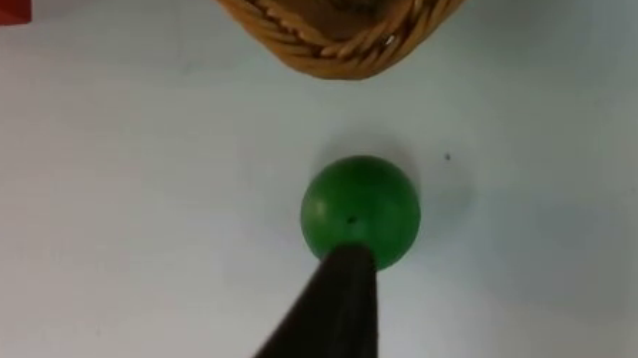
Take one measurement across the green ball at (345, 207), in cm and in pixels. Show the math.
True size ≈ 4.2 cm
Edge pixels: (303, 200), (420, 220)
Apparent size = √((420 - 303)² + (220 - 200)²) = 119 px
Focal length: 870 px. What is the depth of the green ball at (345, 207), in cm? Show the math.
Distance = focal length · true size / apparent size = 870 · 4.2 / 119 = 30.7 cm
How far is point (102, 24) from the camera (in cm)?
35.8
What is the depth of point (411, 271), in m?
0.337
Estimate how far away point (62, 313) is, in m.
0.342
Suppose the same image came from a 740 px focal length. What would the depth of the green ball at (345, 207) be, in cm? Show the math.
Distance = focal length · true size / apparent size = 740 · 4.2 / 119 = 26.1 cm
